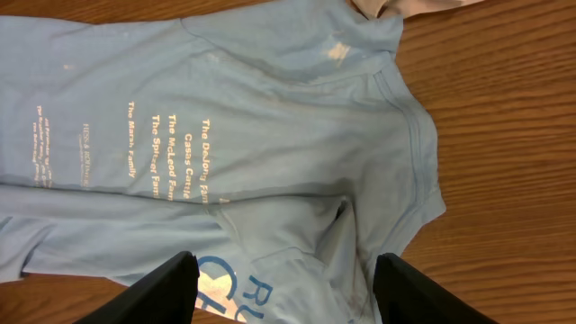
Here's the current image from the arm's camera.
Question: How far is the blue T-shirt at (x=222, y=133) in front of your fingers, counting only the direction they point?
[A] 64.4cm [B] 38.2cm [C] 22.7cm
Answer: C

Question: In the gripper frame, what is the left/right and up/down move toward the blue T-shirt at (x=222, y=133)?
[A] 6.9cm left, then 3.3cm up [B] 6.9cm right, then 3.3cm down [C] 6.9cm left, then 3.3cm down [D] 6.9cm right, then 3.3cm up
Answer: C

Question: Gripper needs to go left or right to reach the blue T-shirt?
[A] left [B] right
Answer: A

